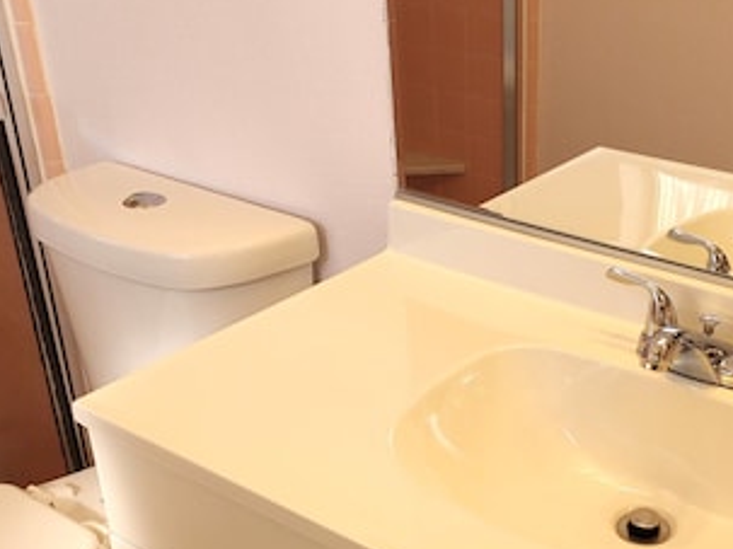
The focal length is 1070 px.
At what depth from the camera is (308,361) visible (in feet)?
3.57

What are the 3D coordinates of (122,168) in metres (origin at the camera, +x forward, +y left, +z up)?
(1.69, 0.36, 0.16)

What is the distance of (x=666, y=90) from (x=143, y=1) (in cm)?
79

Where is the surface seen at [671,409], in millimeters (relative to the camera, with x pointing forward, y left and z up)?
(992, -290, -129)

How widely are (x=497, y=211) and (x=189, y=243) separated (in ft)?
1.40

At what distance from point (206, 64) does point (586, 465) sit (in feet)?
2.60

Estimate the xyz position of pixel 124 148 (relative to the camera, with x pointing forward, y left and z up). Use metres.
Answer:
(1.70, 0.36, 0.19)

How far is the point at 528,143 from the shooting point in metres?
1.19

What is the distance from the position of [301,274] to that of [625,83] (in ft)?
1.84

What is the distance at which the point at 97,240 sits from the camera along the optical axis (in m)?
1.48

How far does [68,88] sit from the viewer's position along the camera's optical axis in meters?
1.75

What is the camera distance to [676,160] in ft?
3.53

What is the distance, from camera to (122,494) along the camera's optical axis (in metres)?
1.08

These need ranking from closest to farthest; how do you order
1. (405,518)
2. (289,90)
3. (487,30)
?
(405,518)
(487,30)
(289,90)

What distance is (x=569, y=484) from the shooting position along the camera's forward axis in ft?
3.37

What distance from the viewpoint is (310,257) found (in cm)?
146

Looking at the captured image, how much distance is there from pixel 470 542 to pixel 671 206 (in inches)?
18.2

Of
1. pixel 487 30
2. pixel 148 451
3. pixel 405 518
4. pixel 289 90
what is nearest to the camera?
pixel 405 518

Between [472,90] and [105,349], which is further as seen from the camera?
[105,349]

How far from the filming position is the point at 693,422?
979mm

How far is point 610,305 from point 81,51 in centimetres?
96

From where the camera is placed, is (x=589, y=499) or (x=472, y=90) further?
(x=472, y=90)

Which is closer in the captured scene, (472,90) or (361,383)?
(361,383)
